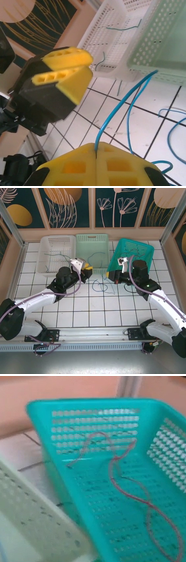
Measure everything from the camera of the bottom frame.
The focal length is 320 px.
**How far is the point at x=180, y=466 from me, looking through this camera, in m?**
I'd estimate 0.530 m.

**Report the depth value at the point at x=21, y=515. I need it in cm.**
That's 39.3 cm.

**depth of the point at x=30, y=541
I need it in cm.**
The point at x=30, y=541 sits about 39.3 cm away.

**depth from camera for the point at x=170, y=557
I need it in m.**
I'd say 0.417 m.

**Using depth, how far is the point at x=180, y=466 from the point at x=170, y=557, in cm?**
roughly 16.9 cm

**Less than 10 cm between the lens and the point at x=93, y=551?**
no

